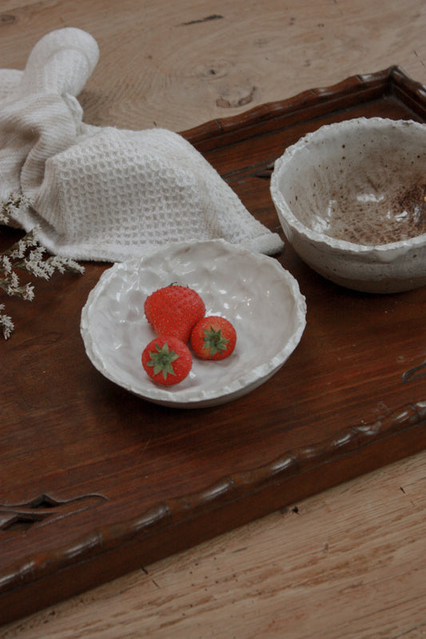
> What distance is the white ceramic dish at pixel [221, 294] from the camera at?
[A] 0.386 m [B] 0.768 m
B
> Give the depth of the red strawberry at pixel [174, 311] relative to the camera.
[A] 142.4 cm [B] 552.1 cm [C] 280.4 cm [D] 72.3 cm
D
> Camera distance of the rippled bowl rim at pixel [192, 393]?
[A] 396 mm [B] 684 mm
B
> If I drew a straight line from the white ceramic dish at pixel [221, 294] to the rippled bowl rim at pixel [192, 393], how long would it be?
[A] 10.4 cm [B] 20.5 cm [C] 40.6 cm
A
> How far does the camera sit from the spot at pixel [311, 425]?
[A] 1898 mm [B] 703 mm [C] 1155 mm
B
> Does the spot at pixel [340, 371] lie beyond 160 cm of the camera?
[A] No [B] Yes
A
